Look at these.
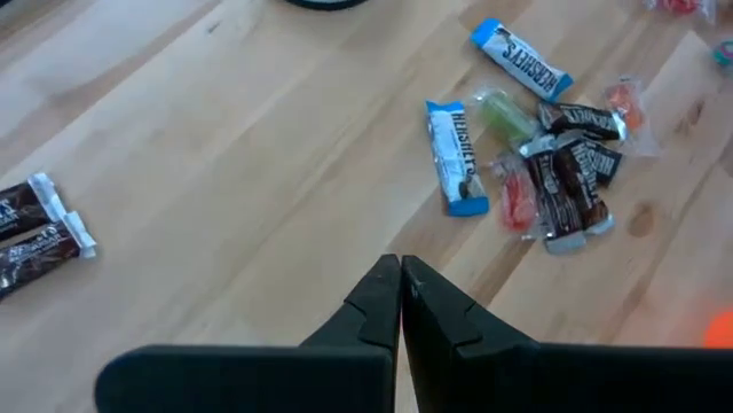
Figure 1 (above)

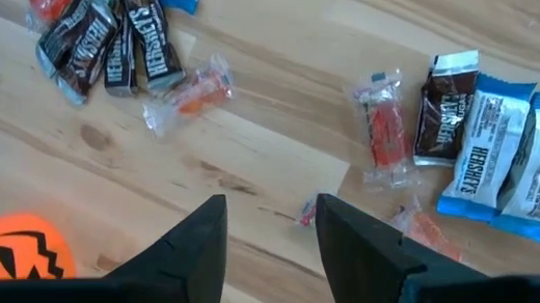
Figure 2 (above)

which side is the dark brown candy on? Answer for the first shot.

right

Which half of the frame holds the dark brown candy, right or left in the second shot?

right

